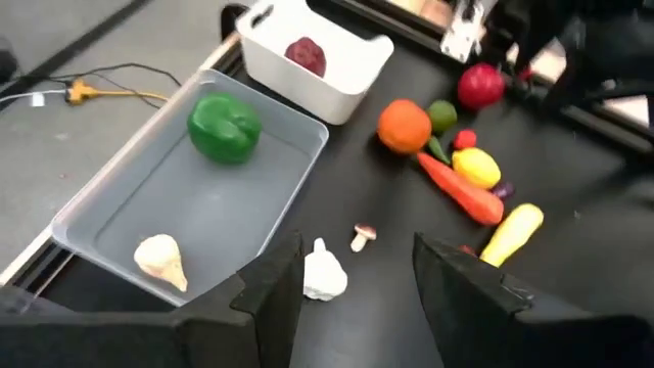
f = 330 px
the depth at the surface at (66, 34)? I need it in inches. 60.1 inches
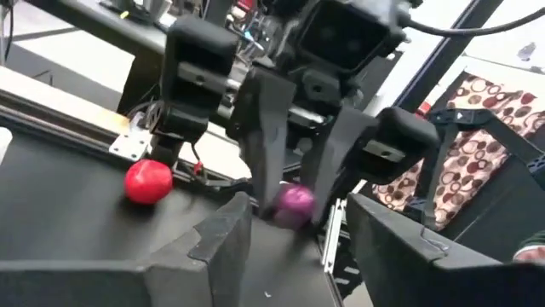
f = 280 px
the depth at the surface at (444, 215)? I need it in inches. 84.3 inches
